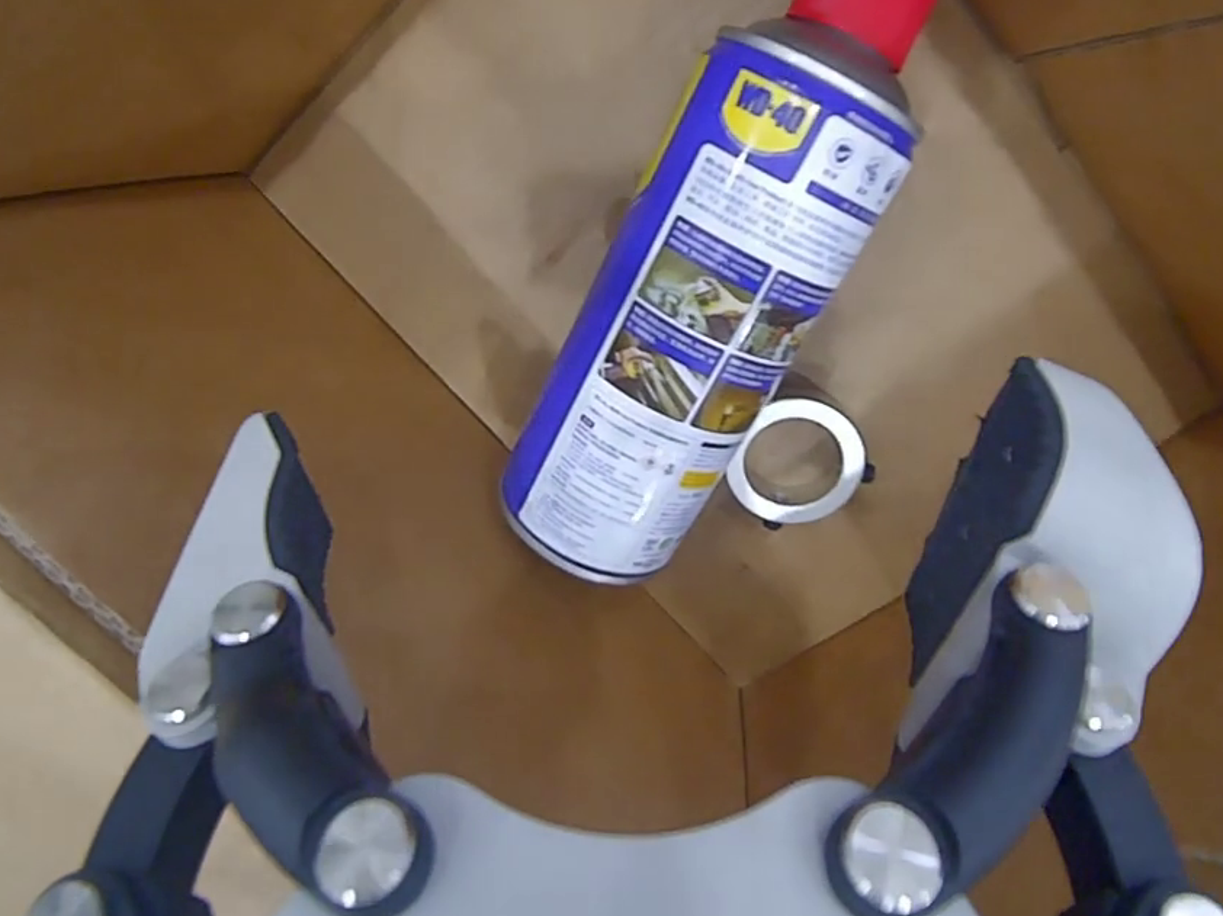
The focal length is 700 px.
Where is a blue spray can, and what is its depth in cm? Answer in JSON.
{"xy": [725, 276], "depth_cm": 17.8}
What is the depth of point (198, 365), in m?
0.179
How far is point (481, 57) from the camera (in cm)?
22.3
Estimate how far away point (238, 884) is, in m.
0.125
